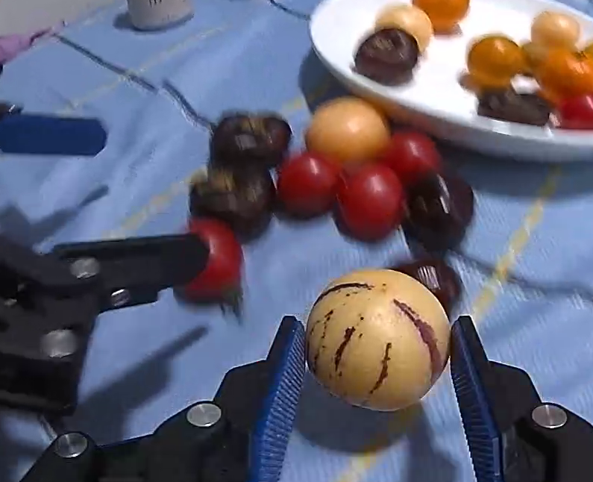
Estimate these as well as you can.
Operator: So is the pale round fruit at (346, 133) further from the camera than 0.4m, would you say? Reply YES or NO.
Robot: NO
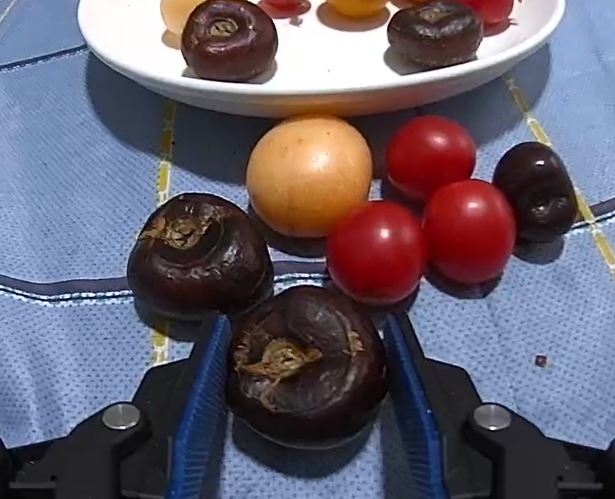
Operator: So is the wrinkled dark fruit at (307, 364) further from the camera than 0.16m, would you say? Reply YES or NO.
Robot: NO
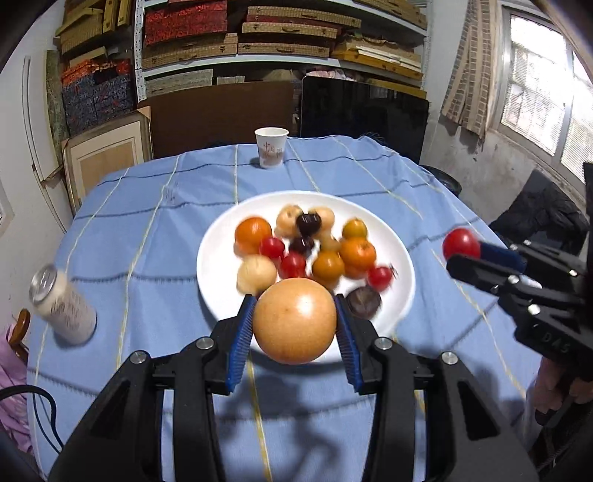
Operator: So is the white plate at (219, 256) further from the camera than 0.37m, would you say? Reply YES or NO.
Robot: NO
